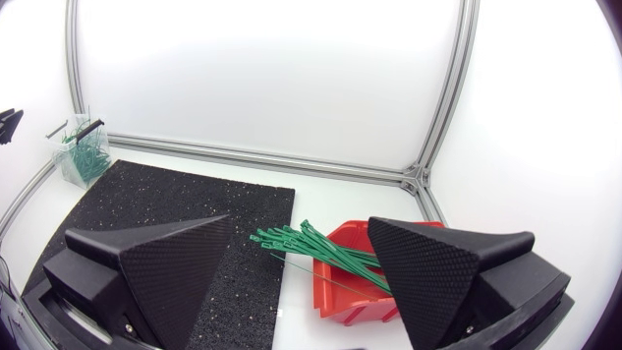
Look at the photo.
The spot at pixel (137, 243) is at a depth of 4.2 cm.
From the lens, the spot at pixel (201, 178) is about 53.9 cm away.
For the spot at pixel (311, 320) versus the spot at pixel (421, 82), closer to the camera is the spot at pixel (311, 320).
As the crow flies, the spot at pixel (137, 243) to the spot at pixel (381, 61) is 57.3 cm.
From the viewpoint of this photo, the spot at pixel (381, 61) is 48.0 cm away.
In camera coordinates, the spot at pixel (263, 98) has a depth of 55.4 cm.
